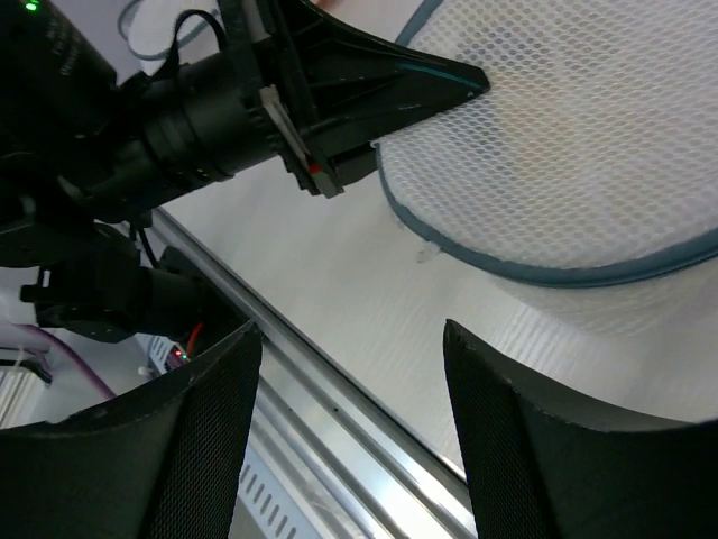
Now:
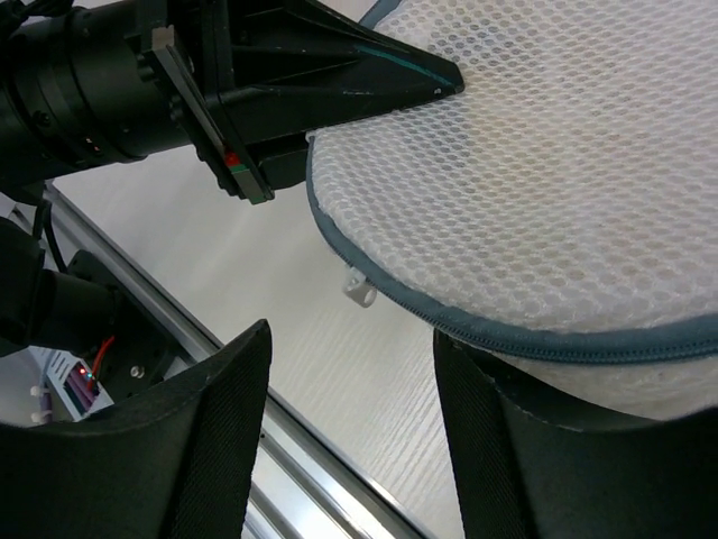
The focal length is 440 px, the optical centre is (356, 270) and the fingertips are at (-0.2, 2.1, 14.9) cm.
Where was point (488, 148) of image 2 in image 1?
[516, 137]
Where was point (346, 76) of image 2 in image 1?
[397, 93]
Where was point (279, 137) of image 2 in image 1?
[352, 148]
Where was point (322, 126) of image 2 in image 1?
[383, 134]
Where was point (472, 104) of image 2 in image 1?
[499, 101]
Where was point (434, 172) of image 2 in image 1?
[478, 161]
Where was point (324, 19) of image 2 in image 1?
[370, 45]
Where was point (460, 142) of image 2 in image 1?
[493, 134]
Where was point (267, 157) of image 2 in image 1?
[341, 163]
